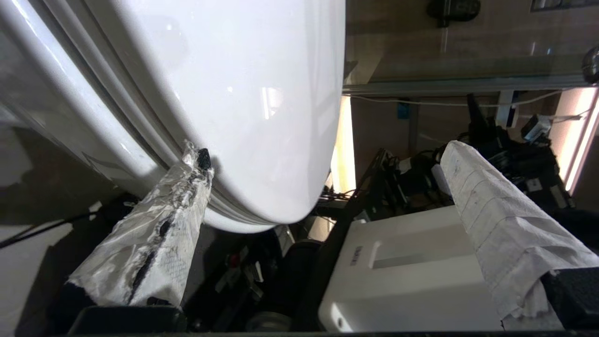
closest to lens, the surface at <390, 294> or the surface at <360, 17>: the surface at <390, 294>
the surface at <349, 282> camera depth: 0.39 m
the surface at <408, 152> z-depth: 1.28 m
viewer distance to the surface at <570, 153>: 1.28 m
